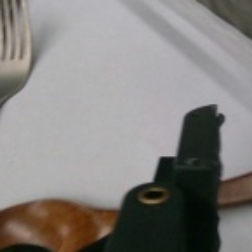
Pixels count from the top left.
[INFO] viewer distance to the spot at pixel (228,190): 14.1 centimetres.
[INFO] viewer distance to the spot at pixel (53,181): 18.1 centimetres.
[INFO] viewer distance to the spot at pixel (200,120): 9.2 centimetres.
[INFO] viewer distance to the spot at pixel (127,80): 19.8 centimetres.
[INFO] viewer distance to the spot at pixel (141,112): 18.4 centimetres.
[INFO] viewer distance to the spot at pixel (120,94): 19.4 centimetres.
